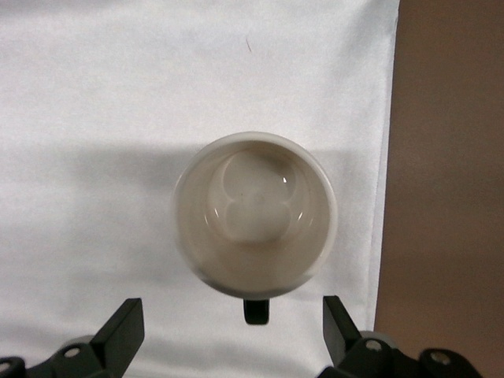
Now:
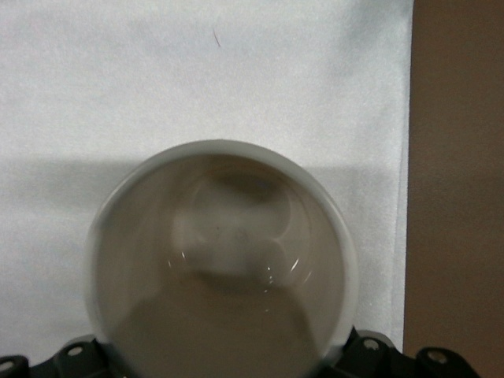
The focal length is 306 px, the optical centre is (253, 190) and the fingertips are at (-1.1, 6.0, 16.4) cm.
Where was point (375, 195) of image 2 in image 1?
[362, 165]
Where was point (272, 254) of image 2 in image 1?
[281, 213]
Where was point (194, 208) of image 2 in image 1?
[224, 179]
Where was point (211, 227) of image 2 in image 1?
[237, 194]
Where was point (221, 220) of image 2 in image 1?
[244, 189]
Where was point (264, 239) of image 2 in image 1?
[275, 202]
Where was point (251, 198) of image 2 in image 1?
[267, 172]
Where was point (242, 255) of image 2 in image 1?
[259, 214]
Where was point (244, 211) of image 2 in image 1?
[261, 181]
